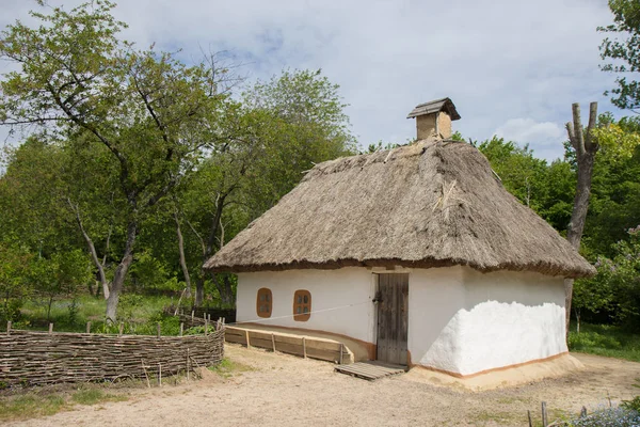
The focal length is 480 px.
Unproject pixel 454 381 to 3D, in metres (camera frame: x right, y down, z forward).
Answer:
(2.62, 3.26, 9.38)

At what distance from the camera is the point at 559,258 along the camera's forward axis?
38.6ft

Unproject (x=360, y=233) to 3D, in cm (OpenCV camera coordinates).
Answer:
(98, 48, 1178)

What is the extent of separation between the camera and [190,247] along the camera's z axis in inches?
1184

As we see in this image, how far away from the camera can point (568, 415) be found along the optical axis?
24.8 feet

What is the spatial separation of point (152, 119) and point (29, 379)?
804 cm

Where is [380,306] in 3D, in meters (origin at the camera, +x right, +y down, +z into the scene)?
(1.42, 2.20, 11.38)

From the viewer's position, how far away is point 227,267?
14445mm

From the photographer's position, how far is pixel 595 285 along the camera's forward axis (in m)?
18.4

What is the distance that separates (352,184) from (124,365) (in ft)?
27.6

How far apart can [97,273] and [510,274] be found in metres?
30.6

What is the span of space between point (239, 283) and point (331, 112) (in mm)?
12425

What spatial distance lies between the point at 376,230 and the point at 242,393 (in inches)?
193

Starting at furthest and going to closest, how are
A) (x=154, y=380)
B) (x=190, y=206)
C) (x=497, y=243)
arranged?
(x=190, y=206) → (x=497, y=243) → (x=154, y=380)

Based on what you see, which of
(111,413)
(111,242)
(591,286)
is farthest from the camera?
(111,242)

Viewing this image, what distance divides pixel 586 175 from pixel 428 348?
7.93m

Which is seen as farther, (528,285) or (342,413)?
(528,285)

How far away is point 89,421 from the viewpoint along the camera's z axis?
659cm

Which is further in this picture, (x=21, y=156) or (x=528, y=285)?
(x=21, y=156)

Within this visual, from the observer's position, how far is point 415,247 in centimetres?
1000

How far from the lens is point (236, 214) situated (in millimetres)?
29094

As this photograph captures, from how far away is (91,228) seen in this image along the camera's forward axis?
83.3 ft

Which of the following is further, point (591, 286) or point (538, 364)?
point (591, 286)
